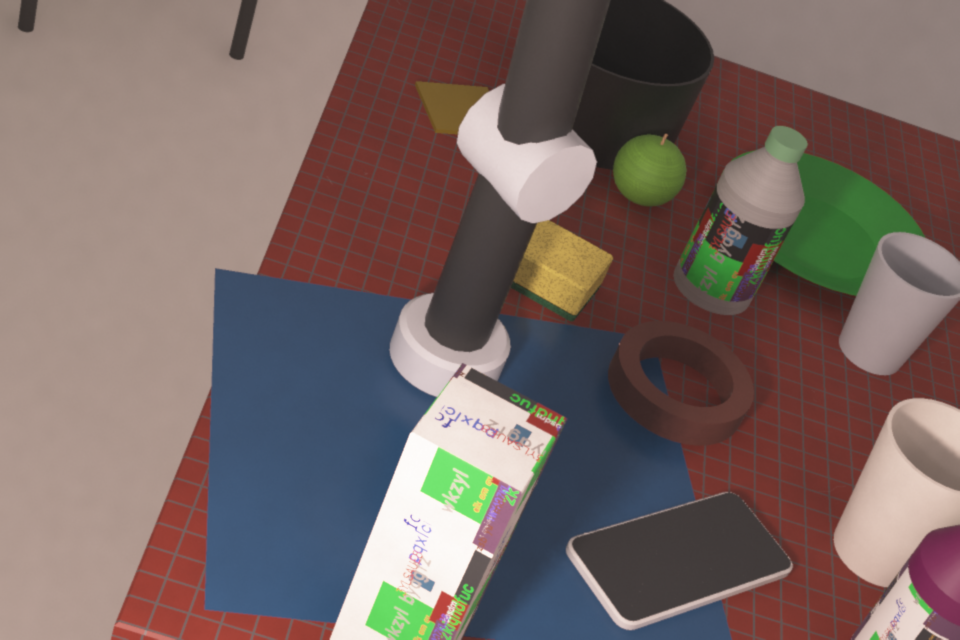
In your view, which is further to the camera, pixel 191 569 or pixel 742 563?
pixel 742 563

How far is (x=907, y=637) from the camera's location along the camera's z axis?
1019mm

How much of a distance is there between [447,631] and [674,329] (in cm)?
42.4

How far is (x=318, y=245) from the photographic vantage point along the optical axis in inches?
48.85

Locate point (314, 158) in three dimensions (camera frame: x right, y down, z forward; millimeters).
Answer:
(-135, -132, 1322)

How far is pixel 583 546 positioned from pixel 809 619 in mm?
166

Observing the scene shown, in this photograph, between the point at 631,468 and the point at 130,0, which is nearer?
the point at 631,468

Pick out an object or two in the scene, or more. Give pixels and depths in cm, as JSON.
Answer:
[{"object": "phone", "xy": [677, 559], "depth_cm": 109.5}, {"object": "box", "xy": [449, 512], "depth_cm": 85.4}]

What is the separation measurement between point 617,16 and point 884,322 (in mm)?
415

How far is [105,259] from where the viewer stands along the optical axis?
249.6 centimetres

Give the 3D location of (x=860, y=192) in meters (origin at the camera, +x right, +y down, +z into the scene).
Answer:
(0.355, -0.119, 1.510)

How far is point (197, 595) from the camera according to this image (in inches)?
38.01

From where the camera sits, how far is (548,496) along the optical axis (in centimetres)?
111.4

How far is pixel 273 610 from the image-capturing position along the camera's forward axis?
973 mm

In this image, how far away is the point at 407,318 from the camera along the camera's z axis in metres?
1.153

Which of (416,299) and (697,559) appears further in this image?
(416,299)

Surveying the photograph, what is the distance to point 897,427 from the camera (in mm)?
1136

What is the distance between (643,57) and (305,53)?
1.648 meters
